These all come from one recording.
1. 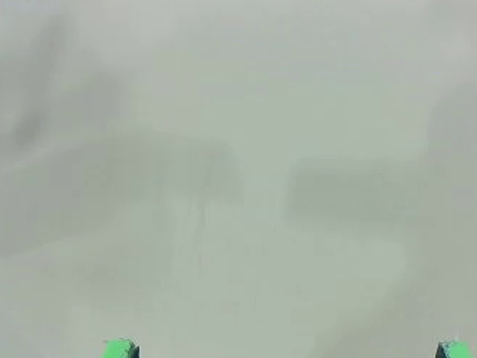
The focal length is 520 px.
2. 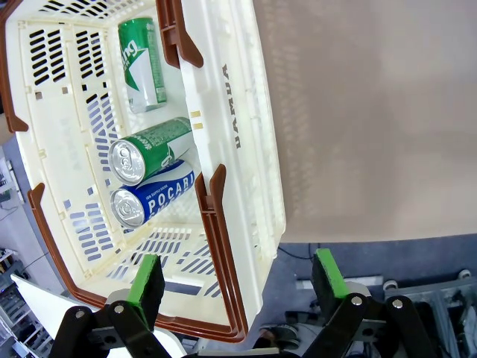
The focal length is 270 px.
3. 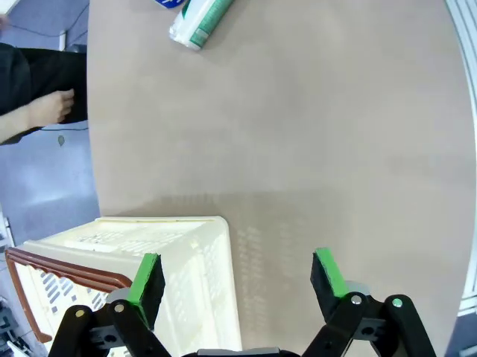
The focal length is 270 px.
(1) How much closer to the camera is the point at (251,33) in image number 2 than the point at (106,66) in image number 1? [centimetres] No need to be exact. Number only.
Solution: 5
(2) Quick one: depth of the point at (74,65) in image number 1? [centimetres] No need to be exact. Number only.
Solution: 33
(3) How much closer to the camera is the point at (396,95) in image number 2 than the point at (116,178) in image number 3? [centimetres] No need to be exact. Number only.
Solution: 14
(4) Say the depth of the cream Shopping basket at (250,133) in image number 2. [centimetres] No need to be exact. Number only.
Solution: 26
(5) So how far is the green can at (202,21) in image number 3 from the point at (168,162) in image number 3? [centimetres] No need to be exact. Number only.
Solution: 20
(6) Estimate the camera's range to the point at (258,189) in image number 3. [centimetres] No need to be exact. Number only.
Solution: 35
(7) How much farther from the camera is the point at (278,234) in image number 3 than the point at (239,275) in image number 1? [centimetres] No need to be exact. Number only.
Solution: 5
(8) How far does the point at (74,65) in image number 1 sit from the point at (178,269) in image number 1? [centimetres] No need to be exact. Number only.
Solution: 15
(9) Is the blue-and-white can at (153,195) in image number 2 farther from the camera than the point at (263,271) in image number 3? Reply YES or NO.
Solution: NO
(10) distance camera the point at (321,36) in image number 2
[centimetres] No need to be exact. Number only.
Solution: 28
